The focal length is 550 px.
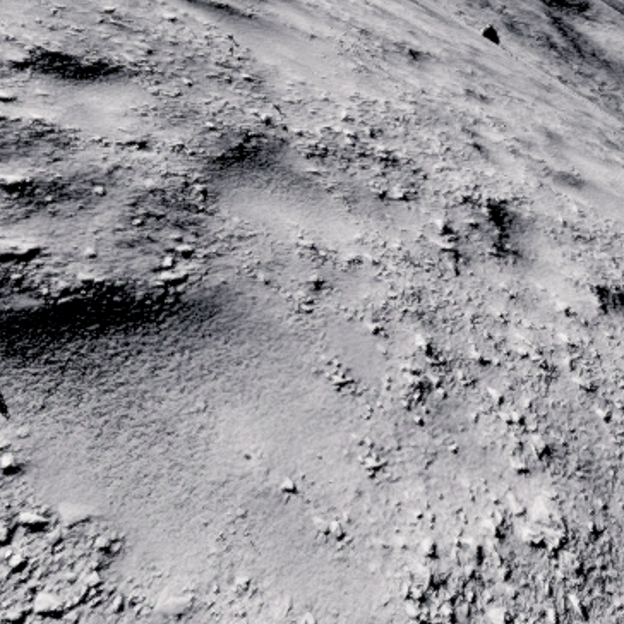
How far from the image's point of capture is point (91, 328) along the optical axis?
76.6 inches

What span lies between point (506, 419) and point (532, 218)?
100.0 inches

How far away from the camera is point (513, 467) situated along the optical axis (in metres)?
2.53

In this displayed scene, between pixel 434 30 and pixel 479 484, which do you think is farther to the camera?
pixel 434 30

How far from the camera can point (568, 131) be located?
8505 millimetres

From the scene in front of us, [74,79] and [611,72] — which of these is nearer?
[74,79]

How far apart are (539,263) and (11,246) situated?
3532mm

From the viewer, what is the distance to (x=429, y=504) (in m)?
2.16

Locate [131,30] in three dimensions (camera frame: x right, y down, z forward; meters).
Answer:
(-1.29, -2.02, 3.66)

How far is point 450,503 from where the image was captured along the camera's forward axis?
222 cm

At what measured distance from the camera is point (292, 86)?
170 inches

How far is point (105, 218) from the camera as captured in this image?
2.35 meters

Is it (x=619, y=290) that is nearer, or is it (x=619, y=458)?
(x=619, y=458)

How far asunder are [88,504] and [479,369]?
2010 millimetres

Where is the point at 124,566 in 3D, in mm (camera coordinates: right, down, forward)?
(-516, 687, 1509)

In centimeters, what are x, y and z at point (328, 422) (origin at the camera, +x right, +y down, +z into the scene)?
(5, 42, 219)

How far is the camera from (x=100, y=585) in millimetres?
1452

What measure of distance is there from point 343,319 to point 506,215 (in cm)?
247

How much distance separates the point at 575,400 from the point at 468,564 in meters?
1.42

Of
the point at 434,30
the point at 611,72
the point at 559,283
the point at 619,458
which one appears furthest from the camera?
the point at 611,72

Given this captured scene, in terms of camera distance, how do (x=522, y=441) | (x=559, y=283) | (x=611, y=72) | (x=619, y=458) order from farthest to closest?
1. (x=611, y=72)
2. (x=559, y=283)
3. (x=619, y=458)
4. (x=522, y=441)

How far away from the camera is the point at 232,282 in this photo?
8.07ft

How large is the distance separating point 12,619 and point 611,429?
2.89 metres
